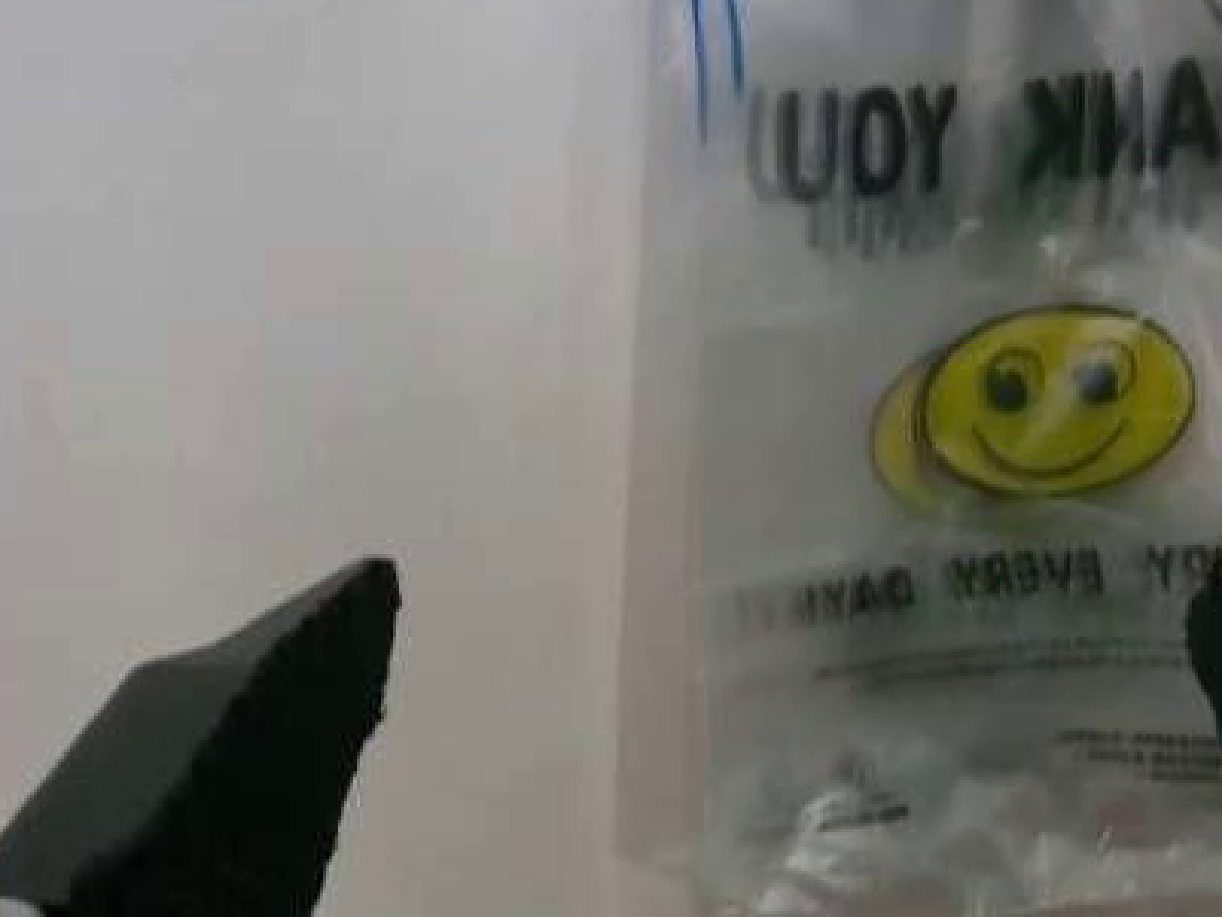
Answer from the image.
Query: How long is the yellow smiley at pixel (1052, 403) at its longest point, in cm? A rough figure will do. Number only.
Result: 13
Query: What distance separates the bag at pixel (1040, 330) from the yellow smiley at pixel (1052, 403), in cm? A rough figure will do. Number only.
Result: 2
Query: What is the depth value of the bag at pixel (1040, 330), in cm? A rough figure will do. Number only.
Result: 41
Query: How far into the scene is the yellow smiley at pixel (1052, 403), counting from the camera, in cm? A rough figure will do. Number only.
Result: 41
